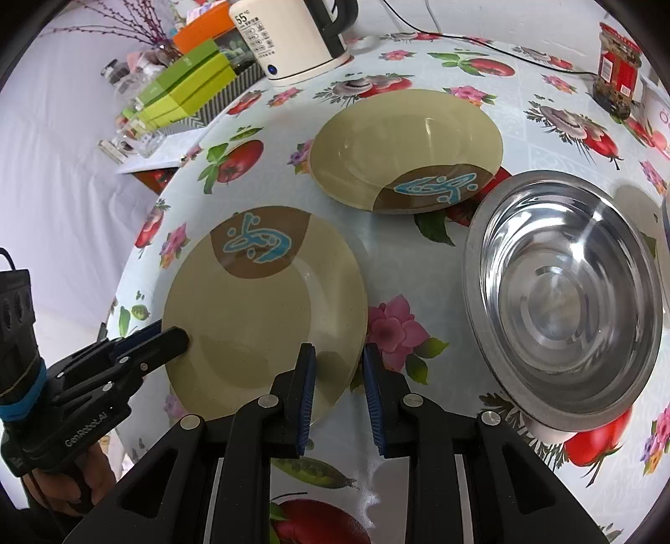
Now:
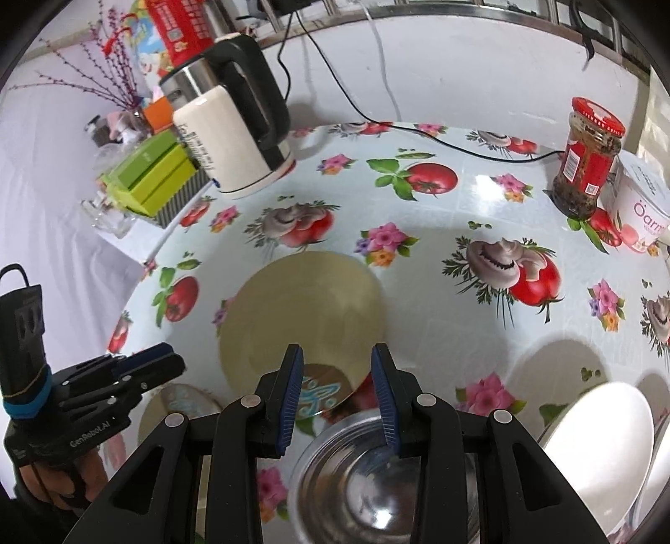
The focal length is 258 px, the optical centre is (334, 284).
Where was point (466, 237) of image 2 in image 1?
[536, 102]
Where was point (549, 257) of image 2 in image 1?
[604, 131]
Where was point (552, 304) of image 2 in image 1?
[617, 160]
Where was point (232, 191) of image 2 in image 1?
[291, 75]
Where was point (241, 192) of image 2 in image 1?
[301, 76]
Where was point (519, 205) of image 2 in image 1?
[570, 95]
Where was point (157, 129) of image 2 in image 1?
[187, 53]
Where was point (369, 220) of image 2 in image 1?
[446, 84]
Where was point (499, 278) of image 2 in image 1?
[572, 132]
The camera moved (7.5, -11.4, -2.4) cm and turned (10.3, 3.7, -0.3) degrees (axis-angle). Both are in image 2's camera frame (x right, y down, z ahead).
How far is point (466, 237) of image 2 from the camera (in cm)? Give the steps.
Match in image 1: (536, 102)
Lens distortion: too large to triangulate
Depth ≈ 22.5 cm
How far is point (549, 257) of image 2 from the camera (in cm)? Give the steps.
Match in image 1: (604, 131)
Lens distortion: too large to triangulate
Depth ≈ 18.6 cm
